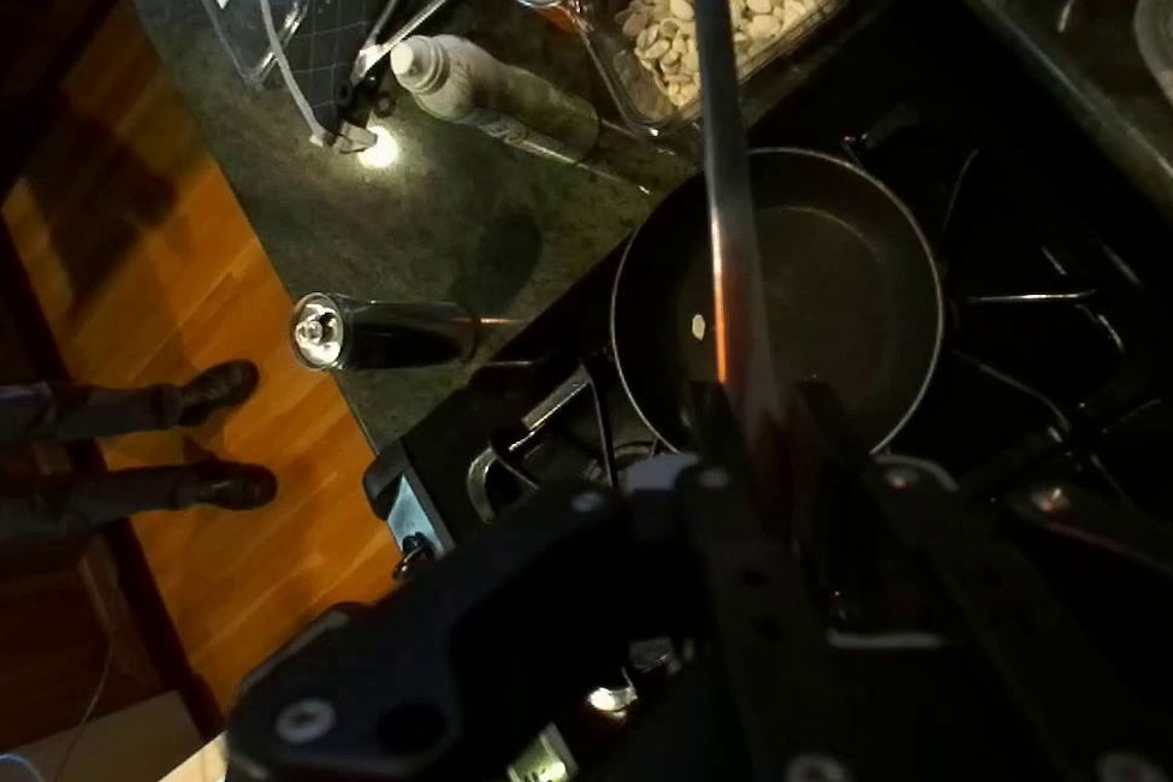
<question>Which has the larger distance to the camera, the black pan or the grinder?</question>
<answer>That's the grinder.</answer>
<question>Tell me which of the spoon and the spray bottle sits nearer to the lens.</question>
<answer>The spoon is nearer.</answer>
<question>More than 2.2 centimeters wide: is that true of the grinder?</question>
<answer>Yes.</answer>
